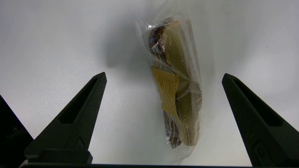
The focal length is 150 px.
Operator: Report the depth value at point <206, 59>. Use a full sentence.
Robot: In camera coordinates, point <206, 59> has a depth of 13.8 centimetres.
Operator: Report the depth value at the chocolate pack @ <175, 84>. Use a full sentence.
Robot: In camera coordinates, the chocolate pack @ <175, 84> has a depth of 10.8 centimetres.
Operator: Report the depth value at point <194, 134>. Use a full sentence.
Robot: In camera coordinates, point <194, 134> has a depth of 12.5 centimetres.
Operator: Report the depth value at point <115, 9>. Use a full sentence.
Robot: In camera coordinates, point <115, 9> has a depth of 12.3 centimetres.
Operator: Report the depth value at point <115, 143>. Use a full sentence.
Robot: In camera coordinates, point <115, 143> has a depth of 17.4 centimetres.
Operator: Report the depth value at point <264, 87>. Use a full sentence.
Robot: In camera coordinates, point <264, 87> has a depth of 15.4 centimetres.
